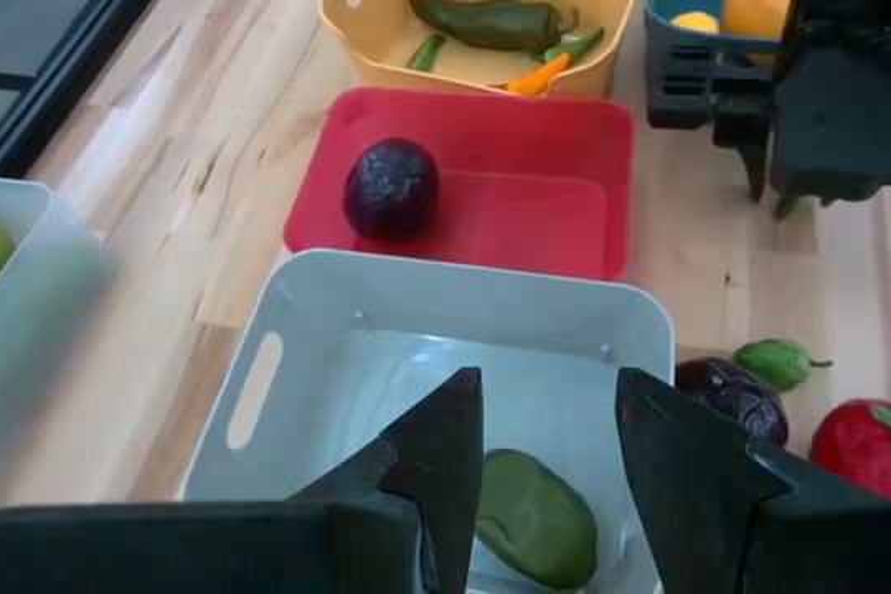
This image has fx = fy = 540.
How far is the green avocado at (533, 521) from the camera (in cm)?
23.1
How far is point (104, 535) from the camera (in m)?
0.036
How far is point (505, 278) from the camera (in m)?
0.255
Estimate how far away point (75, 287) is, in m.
0.339
